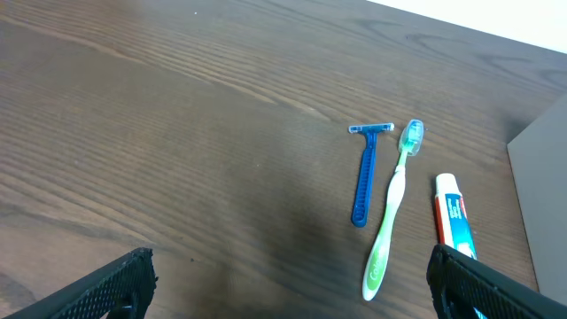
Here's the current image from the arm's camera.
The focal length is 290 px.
finger-to-toothbrush at <412, 134> gap: 23.6 cm.
measured fingertip distance to the blue razor: 23.0 cm.
